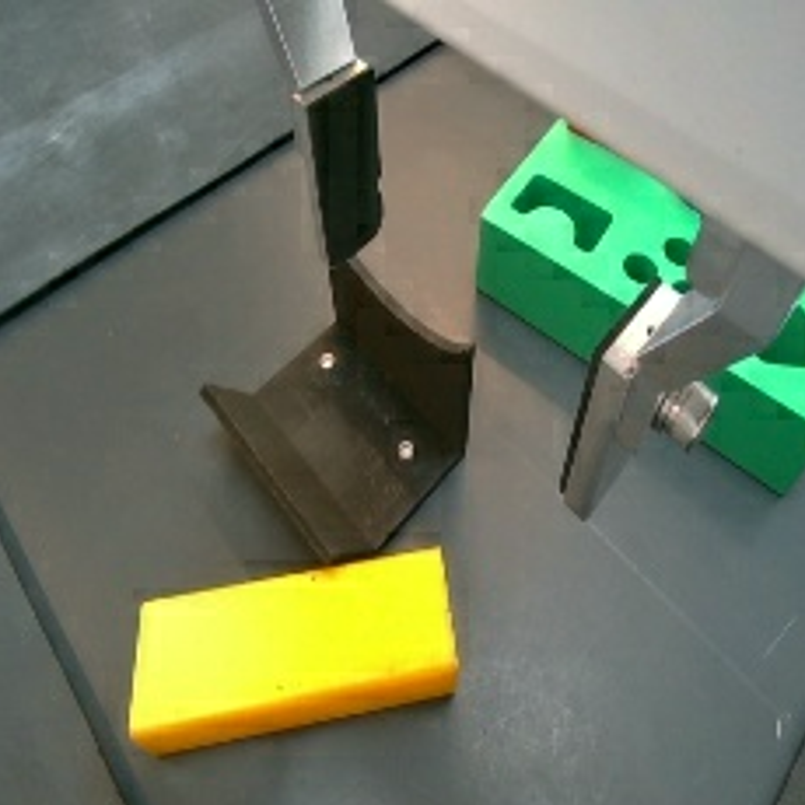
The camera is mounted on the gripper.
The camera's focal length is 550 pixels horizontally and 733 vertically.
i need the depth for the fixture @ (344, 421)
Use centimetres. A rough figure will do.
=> 35 cm
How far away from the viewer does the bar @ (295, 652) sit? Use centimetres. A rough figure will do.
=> 26 cm
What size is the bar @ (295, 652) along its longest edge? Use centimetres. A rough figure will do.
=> 15 cm
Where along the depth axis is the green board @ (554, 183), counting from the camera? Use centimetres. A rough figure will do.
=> 39 cm
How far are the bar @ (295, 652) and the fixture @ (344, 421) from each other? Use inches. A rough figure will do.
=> 5 in
